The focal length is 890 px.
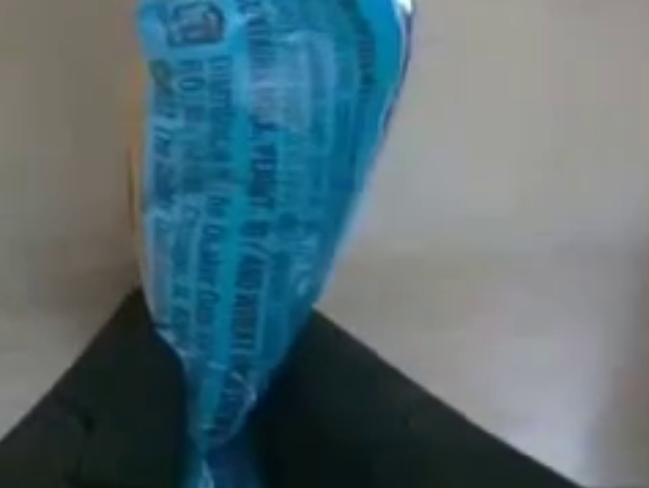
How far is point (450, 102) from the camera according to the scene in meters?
0.114

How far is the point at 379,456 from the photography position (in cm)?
6.9

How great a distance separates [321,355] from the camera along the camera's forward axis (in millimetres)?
87

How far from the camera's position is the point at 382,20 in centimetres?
7.5

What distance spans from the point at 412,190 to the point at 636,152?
3.4cm

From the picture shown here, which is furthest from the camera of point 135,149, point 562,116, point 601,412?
point 601,412

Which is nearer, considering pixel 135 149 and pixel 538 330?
pixel 135 149

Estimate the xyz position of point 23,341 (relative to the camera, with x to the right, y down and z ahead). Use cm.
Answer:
(-3.6, 1.2, 10.2)

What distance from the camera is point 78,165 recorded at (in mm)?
96

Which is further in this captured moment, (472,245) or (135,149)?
(472,245)

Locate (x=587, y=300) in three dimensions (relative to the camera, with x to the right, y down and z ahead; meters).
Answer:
(0.036, 0.008, 0.141)

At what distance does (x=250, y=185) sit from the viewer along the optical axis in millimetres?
77

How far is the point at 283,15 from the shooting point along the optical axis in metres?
0.073

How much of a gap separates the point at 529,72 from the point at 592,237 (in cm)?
2.9

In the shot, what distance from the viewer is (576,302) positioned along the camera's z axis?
0.460 feet

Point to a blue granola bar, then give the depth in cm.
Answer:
(266,108), 7.5 cm

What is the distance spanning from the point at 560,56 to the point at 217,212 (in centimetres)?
5.9

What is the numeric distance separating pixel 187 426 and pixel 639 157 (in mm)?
79
